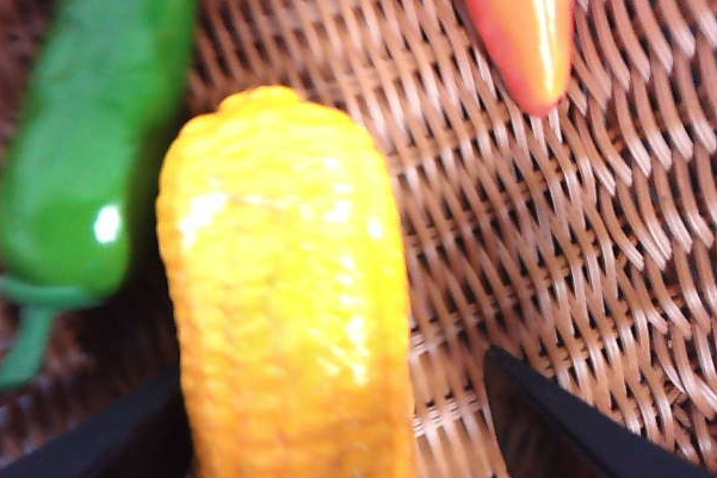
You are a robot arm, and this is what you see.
gripper proximity winner the yellow ridged corn at <285, 328> vs the basket at <530, 210>: the yellow ridged corn
sideways move to the green pepper at <90, 149>: left by 0.053m
the green pepper at <90, 149> vertical displacement from end effector boresight, wrist camera: up by 0.048m
